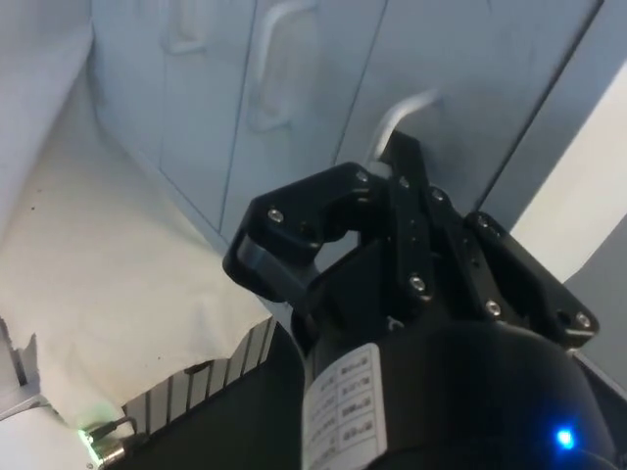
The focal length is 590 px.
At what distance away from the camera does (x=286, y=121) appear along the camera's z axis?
309 millimetres

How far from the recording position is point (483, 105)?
218mm

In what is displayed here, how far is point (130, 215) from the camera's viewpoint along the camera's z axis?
60.9 cm

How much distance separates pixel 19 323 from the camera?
1.950 feet

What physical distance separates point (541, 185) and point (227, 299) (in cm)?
70.1

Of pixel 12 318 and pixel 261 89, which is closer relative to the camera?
pixel 261 89

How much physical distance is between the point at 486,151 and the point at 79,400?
2.079ft

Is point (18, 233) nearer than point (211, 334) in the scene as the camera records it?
Yes

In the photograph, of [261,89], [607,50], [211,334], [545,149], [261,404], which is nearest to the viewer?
[607,50]

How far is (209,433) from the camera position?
1081mm

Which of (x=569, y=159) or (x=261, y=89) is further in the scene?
(x=261, y=89)

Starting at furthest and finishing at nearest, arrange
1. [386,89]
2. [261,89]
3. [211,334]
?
[211,334] > [261,89] > [386,89]

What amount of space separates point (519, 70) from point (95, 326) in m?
0.615

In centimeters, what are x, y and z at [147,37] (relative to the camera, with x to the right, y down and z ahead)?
(-10.8, -13.4, 38.6)

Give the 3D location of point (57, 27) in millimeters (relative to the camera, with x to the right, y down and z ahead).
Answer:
(-182, -154, 423)

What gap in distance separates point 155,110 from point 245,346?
0.696 meters

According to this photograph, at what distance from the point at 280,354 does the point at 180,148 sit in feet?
2.628

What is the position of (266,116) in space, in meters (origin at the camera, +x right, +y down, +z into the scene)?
(-0.025, -0.066, 0.303)

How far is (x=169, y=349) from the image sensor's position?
86.2cm

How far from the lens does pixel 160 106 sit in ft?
1.346

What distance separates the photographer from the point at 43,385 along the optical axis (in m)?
0.652

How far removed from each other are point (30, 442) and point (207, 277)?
0.909 ft

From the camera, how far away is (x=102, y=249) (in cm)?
61.7
